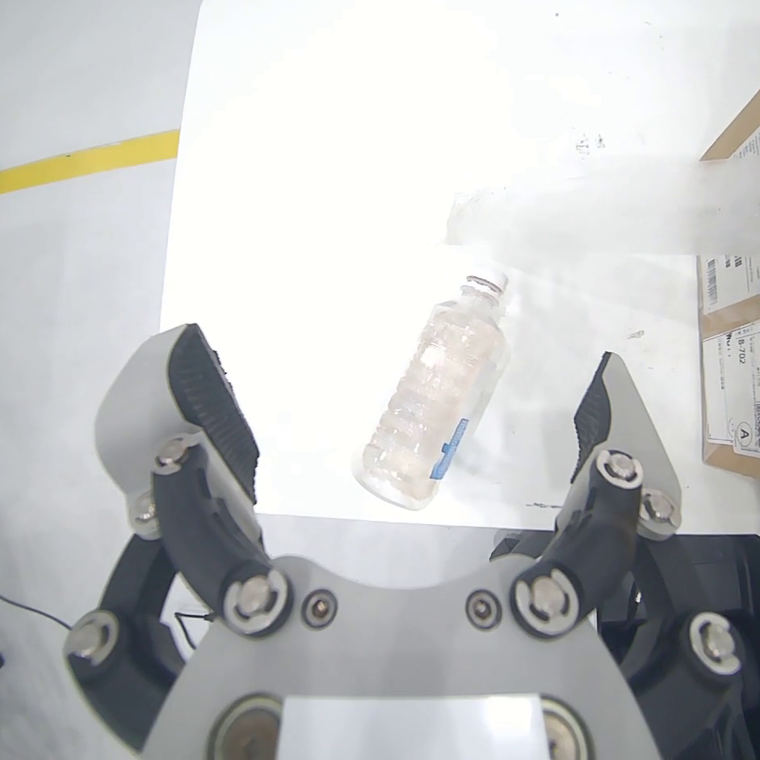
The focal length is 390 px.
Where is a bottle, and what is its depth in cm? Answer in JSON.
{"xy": [431, 399], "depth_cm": 26.2}
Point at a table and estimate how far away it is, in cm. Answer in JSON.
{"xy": [357, 69], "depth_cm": 37.8}
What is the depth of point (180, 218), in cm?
39.1
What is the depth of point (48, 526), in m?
1.05
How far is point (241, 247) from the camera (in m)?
0.37
